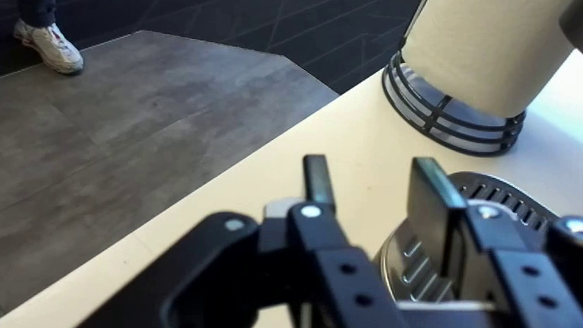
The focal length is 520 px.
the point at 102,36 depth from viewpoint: 185 cm
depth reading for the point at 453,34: 49 cm
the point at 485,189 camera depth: 47 cm
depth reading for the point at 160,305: 9 cm
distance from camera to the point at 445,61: 51 cm
